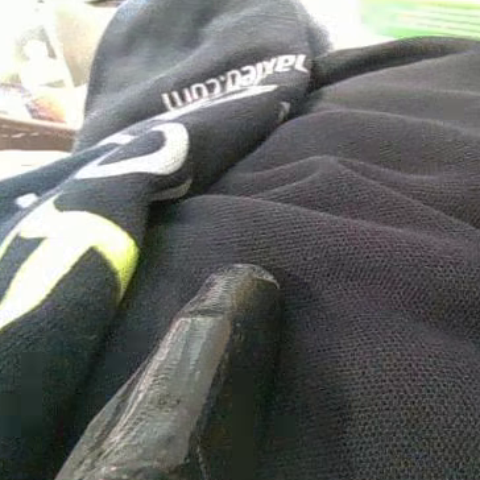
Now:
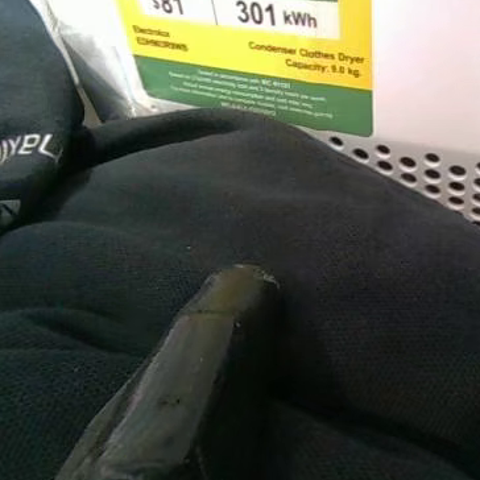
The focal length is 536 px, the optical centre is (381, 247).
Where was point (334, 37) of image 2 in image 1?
out of view
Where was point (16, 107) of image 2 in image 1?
[274, 33]
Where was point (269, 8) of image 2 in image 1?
out of view
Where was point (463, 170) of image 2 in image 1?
out of view
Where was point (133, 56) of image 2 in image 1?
out of view
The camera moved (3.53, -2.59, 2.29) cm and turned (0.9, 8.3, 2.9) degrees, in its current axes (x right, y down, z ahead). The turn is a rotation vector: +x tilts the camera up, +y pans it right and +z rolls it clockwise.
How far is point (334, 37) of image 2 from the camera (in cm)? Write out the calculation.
Same point in image 1: out of view, so can't triangulate
Estimated depth: about 13.1 cm
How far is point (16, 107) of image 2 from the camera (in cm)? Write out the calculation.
Same point in image 1: (274, 33)
Lens distortion: small
Corrected for the turn = (274, 33) rotated by (-0.9, -8.3, -2.9) degrees = (180, 42)
Parallax in x = 180 - 16 = 164 px
Pixels from centre = 180 - 381 = -201 px
Depth = (focal length * move right - pixels from centre * move ahead) / parallax = (536 * 3.53 - (-201) * 2.29) / 164 = (1892.08 - (-460.29)) / 164 = 2352.37 / 164 = 14.3 cm
